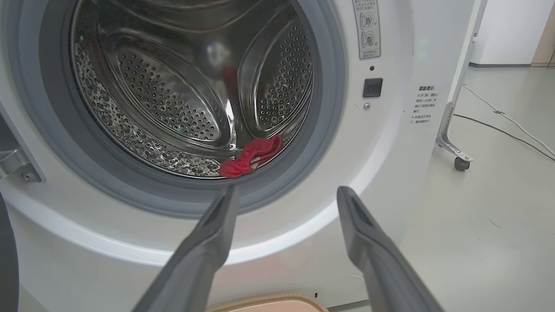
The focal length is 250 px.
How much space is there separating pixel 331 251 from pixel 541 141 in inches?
53.09

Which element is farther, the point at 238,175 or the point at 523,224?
the point at 523,224

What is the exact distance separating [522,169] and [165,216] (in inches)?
47.42

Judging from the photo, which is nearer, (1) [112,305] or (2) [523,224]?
(1) [112,305]

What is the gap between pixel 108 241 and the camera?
30.7cm

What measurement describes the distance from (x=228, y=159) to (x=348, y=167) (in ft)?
0.573

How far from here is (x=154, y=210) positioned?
29.9 centimetres

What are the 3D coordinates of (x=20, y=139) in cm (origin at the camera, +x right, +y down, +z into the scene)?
(-24.3, -1.6, 23.2)

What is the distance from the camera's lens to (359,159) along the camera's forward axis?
11.76 inches

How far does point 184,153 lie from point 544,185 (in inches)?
45.28

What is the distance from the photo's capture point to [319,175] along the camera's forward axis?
1.012ft

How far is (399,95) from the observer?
0.253 meters

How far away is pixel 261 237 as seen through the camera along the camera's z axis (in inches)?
13.67

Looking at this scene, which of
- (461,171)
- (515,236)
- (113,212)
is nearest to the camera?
(113,212)

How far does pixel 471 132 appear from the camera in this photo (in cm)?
112.1

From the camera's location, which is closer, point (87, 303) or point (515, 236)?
point (87, 303)

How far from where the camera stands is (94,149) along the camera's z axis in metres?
0.272

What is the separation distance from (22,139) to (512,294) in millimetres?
851

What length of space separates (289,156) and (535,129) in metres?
1.553

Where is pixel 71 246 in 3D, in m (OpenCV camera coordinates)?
(-0.237, 0.104, 0.286)

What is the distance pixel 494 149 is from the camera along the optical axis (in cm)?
98.0

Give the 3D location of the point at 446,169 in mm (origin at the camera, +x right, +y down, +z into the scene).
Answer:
(641, 52, 881)

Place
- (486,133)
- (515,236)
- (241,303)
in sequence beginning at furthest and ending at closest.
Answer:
1. (486,133)
2. (515,236)
3. (241,303)
